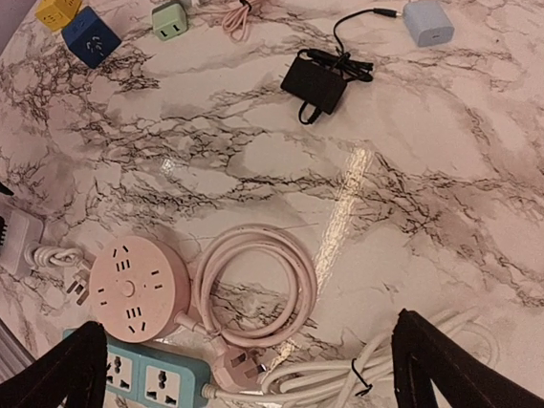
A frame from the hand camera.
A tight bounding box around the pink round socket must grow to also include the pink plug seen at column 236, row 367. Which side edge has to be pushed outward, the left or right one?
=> right
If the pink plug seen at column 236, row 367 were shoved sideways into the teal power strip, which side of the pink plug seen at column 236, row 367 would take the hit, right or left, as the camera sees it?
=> left
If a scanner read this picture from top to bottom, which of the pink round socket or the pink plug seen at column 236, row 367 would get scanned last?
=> the pink plug
